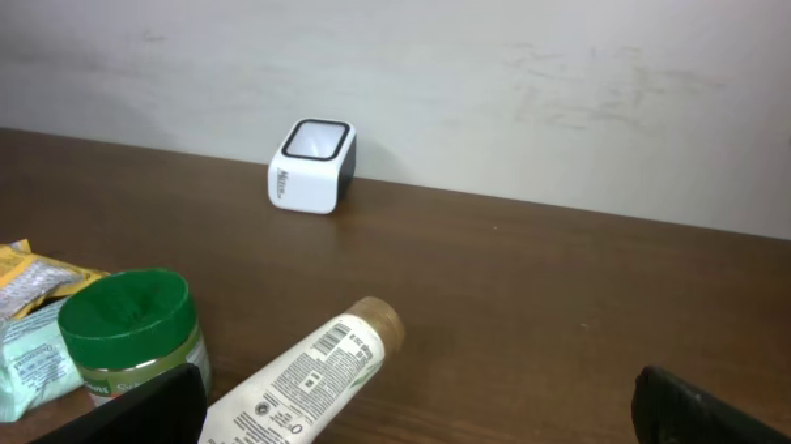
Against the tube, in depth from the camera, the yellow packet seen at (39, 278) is farther.
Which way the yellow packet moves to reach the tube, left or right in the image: right.
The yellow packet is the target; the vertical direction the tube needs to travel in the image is up.
